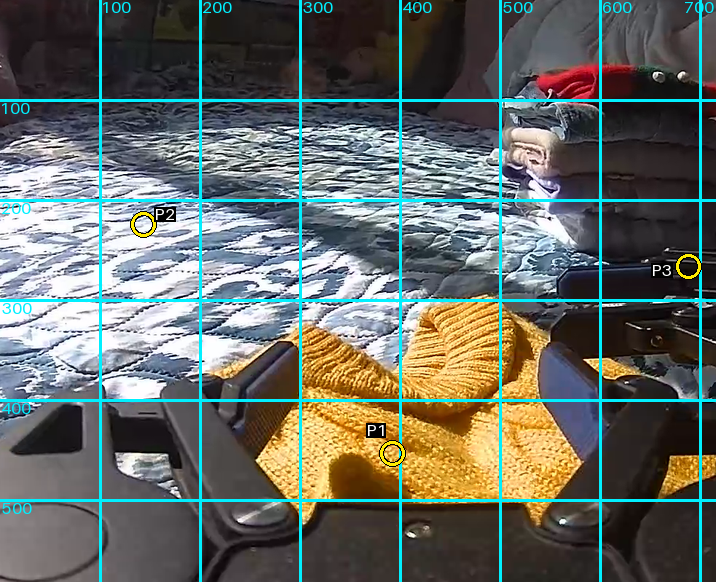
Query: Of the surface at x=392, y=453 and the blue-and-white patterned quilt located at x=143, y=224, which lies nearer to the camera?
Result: The surface at x=392, y=453
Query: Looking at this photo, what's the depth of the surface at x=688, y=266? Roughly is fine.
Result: ~22 centimeters
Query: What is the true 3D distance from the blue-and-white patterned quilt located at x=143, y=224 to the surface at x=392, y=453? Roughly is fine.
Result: ~39 centimeters
